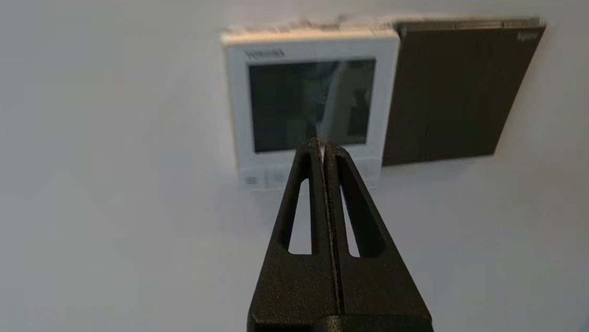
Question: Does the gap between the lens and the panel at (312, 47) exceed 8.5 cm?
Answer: Yes.

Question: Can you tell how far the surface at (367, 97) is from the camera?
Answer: 16.7 cm.

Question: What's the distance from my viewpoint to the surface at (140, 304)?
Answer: 25.1 cm.

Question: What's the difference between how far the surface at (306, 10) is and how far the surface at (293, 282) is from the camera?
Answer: 8.4 cm.

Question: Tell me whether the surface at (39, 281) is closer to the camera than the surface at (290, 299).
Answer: No.

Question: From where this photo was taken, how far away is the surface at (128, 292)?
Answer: 24.4 cm.

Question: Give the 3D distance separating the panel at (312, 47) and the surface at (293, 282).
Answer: 10.6 cm.

